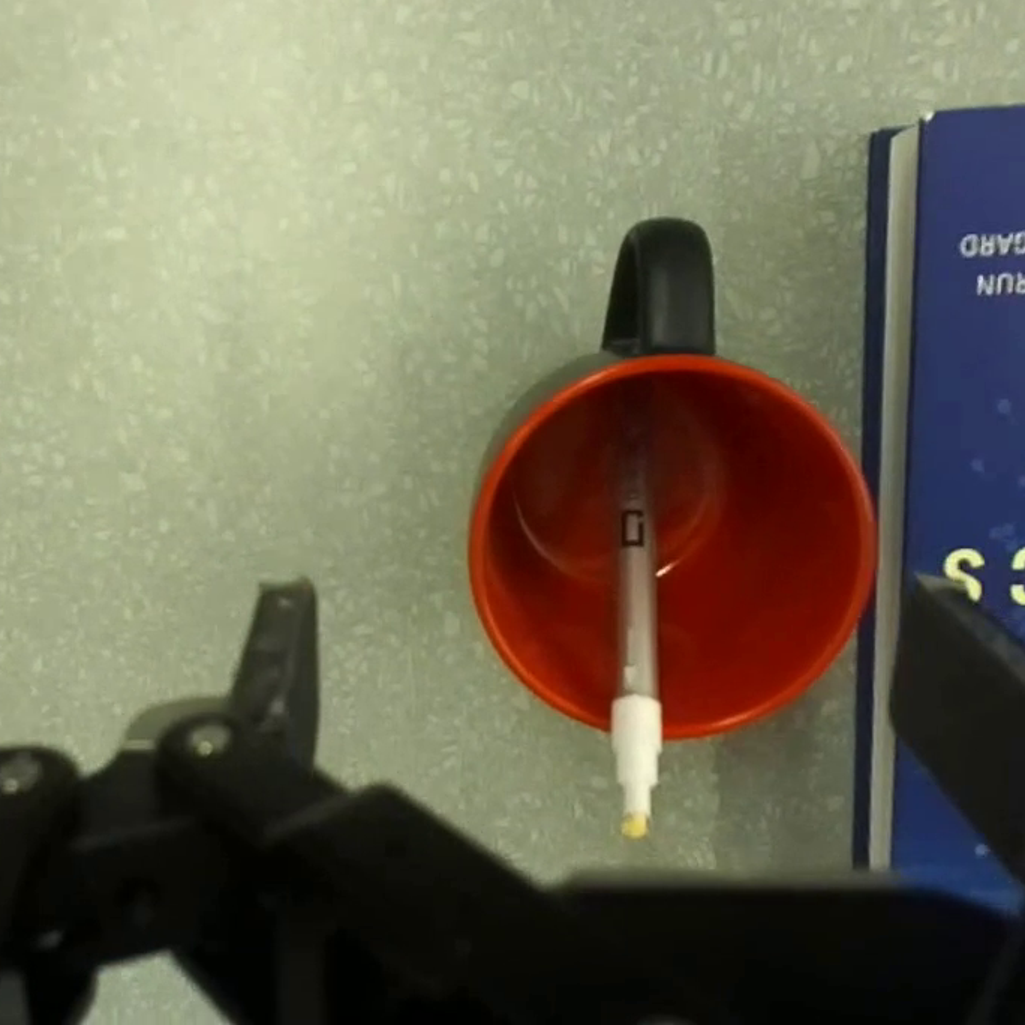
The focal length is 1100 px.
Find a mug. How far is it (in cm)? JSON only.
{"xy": [762, 498], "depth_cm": 28.1}
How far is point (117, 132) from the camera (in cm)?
31.4
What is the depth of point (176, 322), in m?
0.324
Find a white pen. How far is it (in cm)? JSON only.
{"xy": [634, 708], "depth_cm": 24.2}
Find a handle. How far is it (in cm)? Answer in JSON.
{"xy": [661, 315], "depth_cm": 24.4}
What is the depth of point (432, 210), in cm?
31.3
